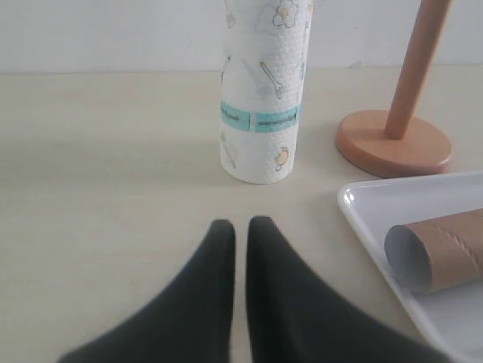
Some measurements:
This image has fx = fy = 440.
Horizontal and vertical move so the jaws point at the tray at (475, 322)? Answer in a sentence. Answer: To center the tray on the tool axis, the gripper moves 16.5 cm to the right and 15.3 cm down.
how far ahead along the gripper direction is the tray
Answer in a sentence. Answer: For the fingertips to be even with the tray, the arm must advance 15.5 cm.
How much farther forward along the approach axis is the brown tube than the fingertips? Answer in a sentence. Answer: For the fingertips to be even with the brown tube, the arm must advance 16.1 cm.
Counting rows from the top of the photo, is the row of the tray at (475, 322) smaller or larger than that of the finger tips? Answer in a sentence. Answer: The row number is larger for the tray at (475, 322).
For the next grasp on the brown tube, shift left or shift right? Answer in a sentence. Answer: To grasp the brown tube, the jaws have to slide right.
